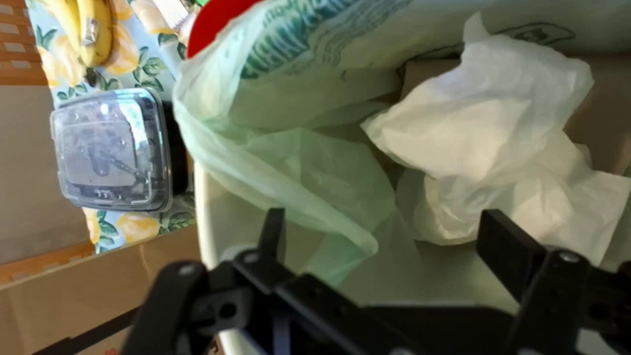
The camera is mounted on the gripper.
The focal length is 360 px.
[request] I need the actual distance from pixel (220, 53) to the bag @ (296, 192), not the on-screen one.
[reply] 6.7 cm.
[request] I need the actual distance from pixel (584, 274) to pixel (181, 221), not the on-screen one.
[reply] 47.1 cm.
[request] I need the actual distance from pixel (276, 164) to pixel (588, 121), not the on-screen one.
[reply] 21.7 cm.
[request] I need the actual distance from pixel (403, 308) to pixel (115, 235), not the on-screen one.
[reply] 58.8 cm.
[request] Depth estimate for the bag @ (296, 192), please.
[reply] 16.2 cm.
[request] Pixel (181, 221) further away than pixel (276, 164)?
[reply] Yes.
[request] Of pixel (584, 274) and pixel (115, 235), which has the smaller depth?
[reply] Pixel (584, 274).
